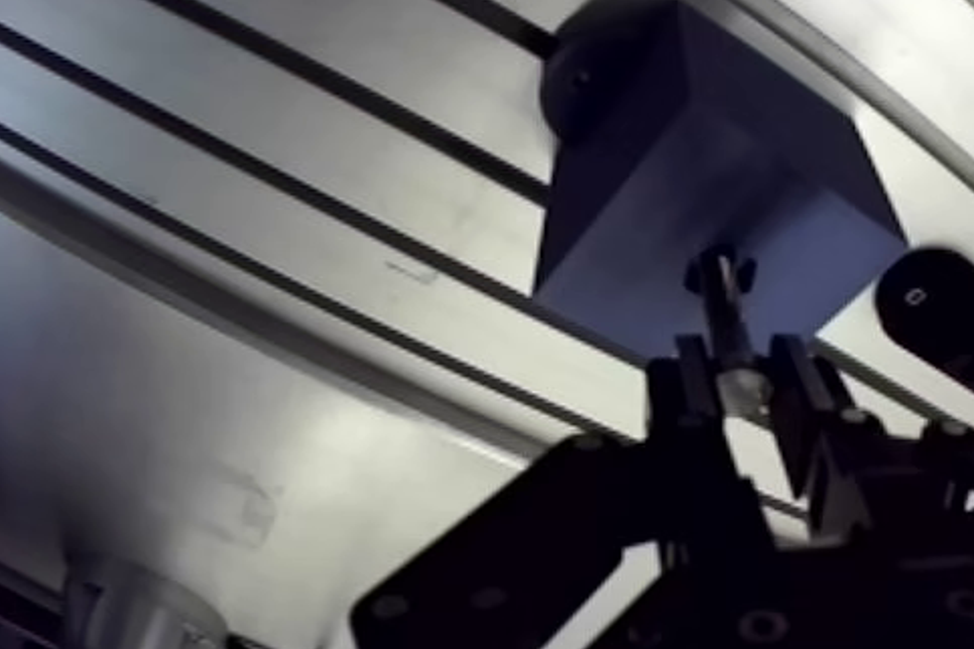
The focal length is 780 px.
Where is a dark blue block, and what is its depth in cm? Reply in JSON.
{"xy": [710, 160], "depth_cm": 18.2}
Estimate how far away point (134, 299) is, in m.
0.300
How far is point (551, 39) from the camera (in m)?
0.242
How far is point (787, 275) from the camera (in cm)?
20.3
